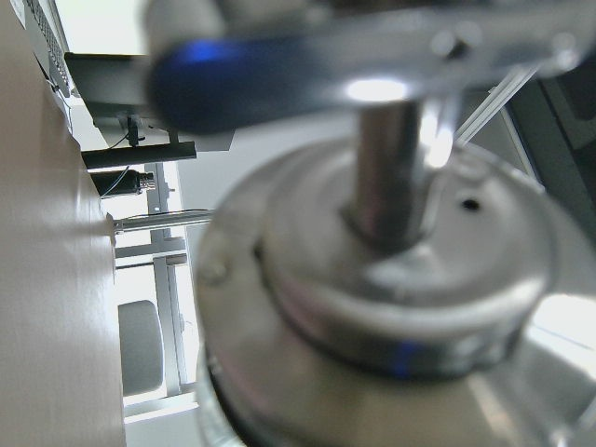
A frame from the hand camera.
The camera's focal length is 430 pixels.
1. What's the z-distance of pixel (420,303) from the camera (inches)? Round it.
4 in, roughly.
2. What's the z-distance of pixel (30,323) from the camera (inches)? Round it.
19 in, roughly.
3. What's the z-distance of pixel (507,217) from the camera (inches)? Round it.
5 in, roughly.
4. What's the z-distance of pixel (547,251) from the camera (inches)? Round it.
5 in, roughly.
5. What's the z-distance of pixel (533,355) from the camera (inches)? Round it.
4 in, roughly.
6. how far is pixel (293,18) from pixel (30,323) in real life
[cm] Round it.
~54 cm
